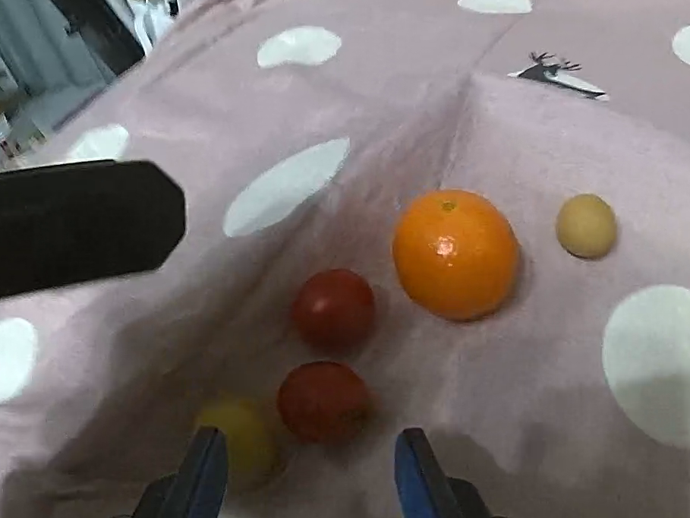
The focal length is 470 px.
If you listed the objects in the order a Hebrew reader scans a line, which comes first, the small orange at (453, 243) or the small yellow fruit at (237, 418)?
the small orange
Does the small yellow fruit at (237, 418) come after or before the image centre in a right-to-left scan?
after
If your eyes travel down the frame, which of the small orange at (453, 243) or the small yellow fruit at (237, 418) is the final one they meet?
the small yellow fruit
Which sideways nudge to the large red tomato at (335, 304) is the risky one with the small orange at (453, 243) nearby, left or right from the camera's view?
right
